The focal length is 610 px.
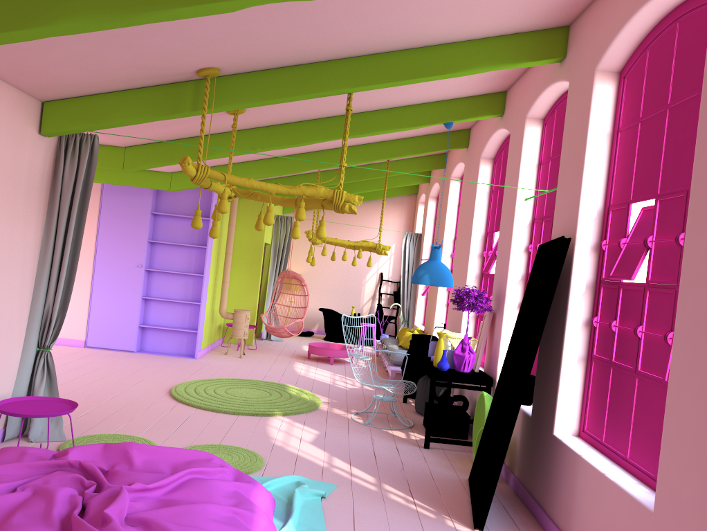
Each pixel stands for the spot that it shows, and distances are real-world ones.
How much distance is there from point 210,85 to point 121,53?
94 centimetres

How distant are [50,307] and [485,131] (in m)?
5.79

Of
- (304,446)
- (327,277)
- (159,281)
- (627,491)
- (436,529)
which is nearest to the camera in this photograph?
(627,491)

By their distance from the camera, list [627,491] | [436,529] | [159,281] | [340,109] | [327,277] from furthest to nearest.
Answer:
[327,277], [159,281], [340,109], [436,529], [627,491]

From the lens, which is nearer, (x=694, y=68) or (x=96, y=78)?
(x=694, y=68)

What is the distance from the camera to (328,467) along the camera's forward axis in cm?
549

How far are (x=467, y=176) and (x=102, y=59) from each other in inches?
232

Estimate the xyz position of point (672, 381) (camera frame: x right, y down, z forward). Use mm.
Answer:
(1650, 597, 3165)

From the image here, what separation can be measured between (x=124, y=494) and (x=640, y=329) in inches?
128

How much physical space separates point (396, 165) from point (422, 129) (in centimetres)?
252

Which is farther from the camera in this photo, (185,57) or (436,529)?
(185,57)

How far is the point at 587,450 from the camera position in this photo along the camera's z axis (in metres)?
4.34

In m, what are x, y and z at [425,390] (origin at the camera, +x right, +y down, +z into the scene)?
(0.93, 1.62, 7.90)

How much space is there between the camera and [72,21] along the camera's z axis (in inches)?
132

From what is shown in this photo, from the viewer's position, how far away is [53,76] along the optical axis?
4767mm

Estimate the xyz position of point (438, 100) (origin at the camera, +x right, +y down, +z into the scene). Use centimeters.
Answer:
(103, -198, 740)

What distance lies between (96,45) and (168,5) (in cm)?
127

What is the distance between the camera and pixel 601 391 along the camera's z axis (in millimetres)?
4459

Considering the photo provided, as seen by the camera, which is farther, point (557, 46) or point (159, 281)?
point (159, 281)

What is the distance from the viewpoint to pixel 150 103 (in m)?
5.32

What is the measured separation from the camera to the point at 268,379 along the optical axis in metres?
9.15

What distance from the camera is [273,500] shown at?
14.0ft

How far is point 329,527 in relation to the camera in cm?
423
